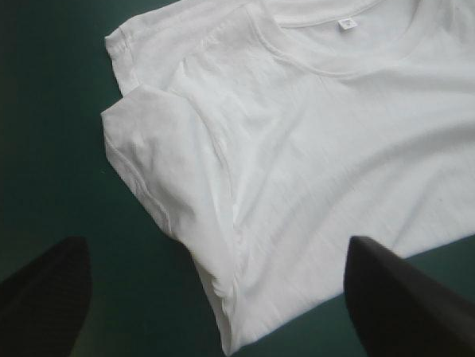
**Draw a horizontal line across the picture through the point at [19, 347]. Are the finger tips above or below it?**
Above.

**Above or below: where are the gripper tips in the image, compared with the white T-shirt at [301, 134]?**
Below.

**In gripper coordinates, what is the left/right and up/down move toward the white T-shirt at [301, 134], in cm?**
Right by 8 cm; down by 3 cm.

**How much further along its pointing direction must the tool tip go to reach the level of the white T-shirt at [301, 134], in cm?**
24 cm.

